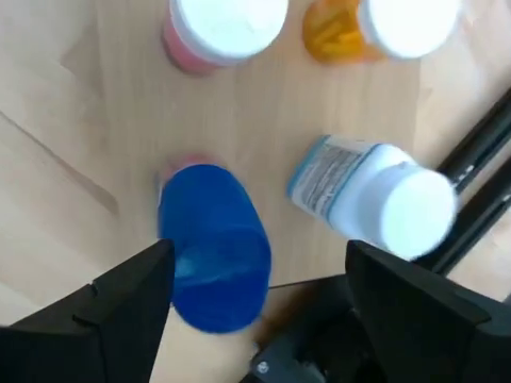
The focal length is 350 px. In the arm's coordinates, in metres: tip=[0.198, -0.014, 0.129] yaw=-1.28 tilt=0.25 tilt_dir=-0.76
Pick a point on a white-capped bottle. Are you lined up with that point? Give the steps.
White-capped bottle: pixel (383, 197)
Going straight down, the gripper lands at: (252, 238)
Error right in the picture: about 0.059 m
Error up in the picture: about 0.009 m
Picture right, in the arm's axes = (cos(yaw), sin(yaw)) = (cos(-1.28), sin(-1.28)) = (0.287, -0.958)
Picture up, in the arm's axes = (-sin(yaw), cos(yaw)) = (0.958, 0.287)
Move = error right * picture right + error up * picture up = 0.059 * (0.287, -0.958) + 0.009 * (0.958, 0.287) = (0.026, -0.054) m
Goal = tip + move = (0.198, -0.014) + (0.026, -0.054) = (0.224, -0.068) m
Length of the move = sqrt(0.026^2 + (-0.054)^2) = 0.060 m
Lined up (within 0.02 m)? 0.060 >= 0.02, so no
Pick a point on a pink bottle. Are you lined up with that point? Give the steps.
Pink bottle: pixel (226, 26)
Going straight down, the gripper lands at: (252, 238)
Error right in the picture: about -0.008 m
Error up in the picture: about 0.071 m
Picture right, in the arm's axes = (cos(yaw), sin(yaw)) = (cos(-1.28), sin(-1.28)) = (0.287, -0.958)
Picture up, in the arm's axes = (-sin(yaw), cos(yaw)) = (0.958, 0.287)
Move = error right * picture right + error up * picture up = -0.008 * (0.287, -0.958) + 0.071 * (0.958, 0.287) = (0.066, 0.028) m
Goal = tip + move = (0.198, -0.014) + (0.066, 0.028) = (0.264, 0.014) m
Length of the move = sqrt(0.066^2 + 0.028^2) = 0.072 m
Lined up (within 0.02 m)? 0.072 >= 0.02, so no
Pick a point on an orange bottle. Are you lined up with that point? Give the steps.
Orange bottle: pixel (330, 31)
Going straight down, the gripper lands at: (252, 238)
Error right in the picture: about 0.056 m
Error up in the picture: about 0.083 m
Picture right, in the arm's axes = (cos(yaw), sin(yaw)) = (cos(-1.28), sin(-1.28)) = (0.287, -0.958)
Picture up, in the arm's axes = (-sin(yaw), cos(yaw)) = (0.958, 0.287)
Move = error right * picture right + error up * picture up = 0.056 * (0.287, -0.958) + 0.083 * (0.958, 0.287) = (0.096, -0.030) m
Goal = tip + move = (0.198, -0.014) + (0.096, -0.030) = (0.294, -0.044) m
Length of the move = sqrt(0.096^2 + (-0.030)^2) = 0.101 m
Lined up (within 0.02 m)? 0.101 >= 0.02, so no
